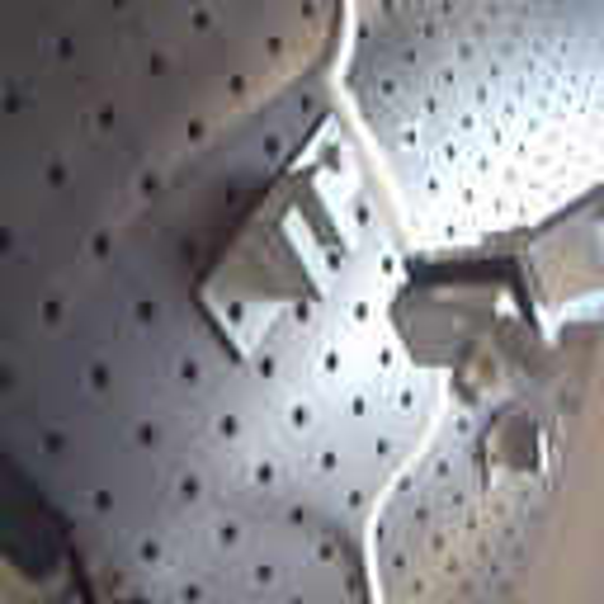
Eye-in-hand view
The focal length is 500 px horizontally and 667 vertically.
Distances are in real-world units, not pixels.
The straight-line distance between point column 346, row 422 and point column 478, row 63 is twenty centimetres.
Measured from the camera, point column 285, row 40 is twenty-one centimetres away.
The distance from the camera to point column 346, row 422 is twenty-three centimetres.
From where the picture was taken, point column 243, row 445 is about twenty centimetres away.
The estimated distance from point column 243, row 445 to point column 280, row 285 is five centimetres.
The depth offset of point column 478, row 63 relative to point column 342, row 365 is seven centimetres.
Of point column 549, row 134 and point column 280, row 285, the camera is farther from point column 549, row 134.
